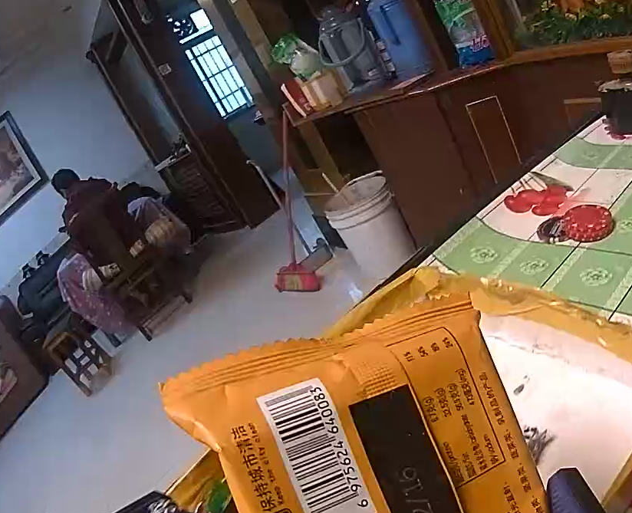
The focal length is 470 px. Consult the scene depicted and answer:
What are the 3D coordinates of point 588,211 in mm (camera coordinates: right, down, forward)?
(204, -42, 318)

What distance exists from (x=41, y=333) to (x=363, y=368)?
460.2cm

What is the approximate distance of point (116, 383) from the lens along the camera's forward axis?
9.016ft

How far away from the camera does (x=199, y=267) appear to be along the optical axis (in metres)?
3.720

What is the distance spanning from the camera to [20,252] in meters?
4.303

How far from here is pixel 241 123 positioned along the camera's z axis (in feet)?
13.903

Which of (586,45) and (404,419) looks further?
(586,45)

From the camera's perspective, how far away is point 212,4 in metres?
2.054

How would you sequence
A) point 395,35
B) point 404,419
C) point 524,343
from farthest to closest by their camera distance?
point 395,35 > point 524,343 > point 404,419

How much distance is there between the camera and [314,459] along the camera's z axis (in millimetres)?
86

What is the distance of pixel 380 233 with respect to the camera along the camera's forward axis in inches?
75.95

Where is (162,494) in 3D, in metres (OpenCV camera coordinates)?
(-0.074, 0.102, 0.187)

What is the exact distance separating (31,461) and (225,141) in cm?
277.8

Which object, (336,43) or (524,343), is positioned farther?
(336,43)

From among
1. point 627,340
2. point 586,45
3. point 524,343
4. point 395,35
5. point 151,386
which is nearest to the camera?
point 627,340

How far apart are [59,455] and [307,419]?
3030 millimetres

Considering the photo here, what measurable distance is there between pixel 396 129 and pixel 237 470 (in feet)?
5.196

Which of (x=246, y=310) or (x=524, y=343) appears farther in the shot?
(x=246, y=310)

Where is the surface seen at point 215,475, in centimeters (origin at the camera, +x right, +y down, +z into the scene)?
(-6.4, 12.3, 25.2)

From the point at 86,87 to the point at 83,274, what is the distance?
2.613m

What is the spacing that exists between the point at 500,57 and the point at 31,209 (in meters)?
4.700

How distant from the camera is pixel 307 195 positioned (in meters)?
2.500

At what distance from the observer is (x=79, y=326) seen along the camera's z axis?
3202mm
